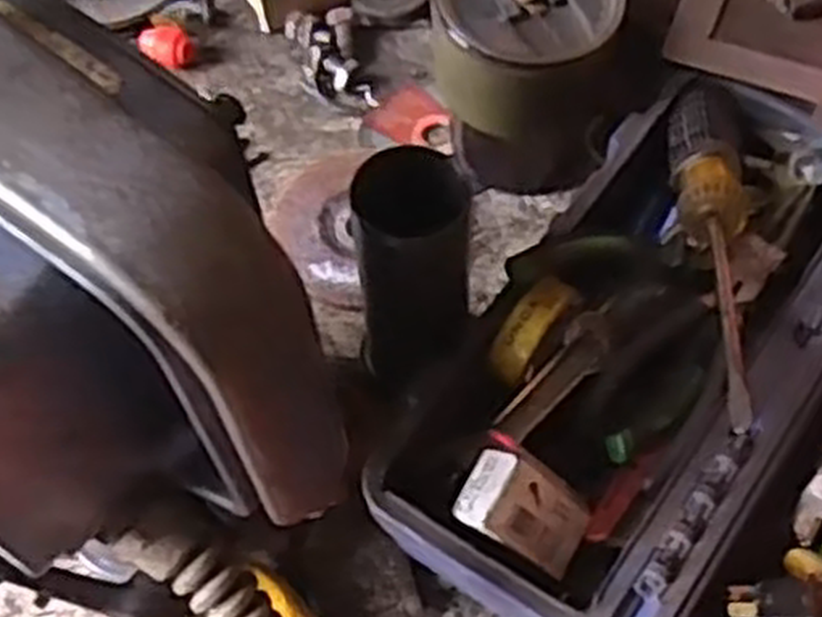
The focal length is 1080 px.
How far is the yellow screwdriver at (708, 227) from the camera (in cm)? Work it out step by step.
Edge pixels: (698, 81), (735, 431)
Real span across the view ≈ 14.6 cm
Span in the image = sqrt((735 - 698)^2 + (431 - 81)^2) = 352 px
Depth = focal length * real span / span in the image = 1080 * 14.6 / 352 = 44.8 cm
